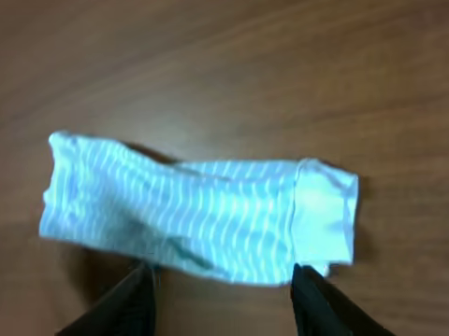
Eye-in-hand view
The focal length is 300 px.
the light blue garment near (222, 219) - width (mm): 94
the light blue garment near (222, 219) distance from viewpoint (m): 0.25
